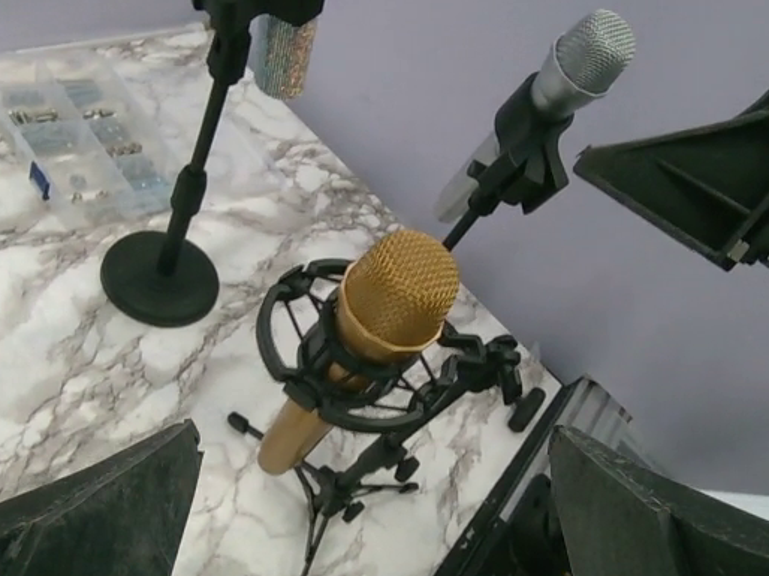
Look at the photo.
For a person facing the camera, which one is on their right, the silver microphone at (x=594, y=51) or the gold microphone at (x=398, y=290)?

The gold microphone

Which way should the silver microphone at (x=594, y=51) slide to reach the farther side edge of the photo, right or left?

Left

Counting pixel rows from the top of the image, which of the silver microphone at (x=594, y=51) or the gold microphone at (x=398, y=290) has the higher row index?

The gold microphone

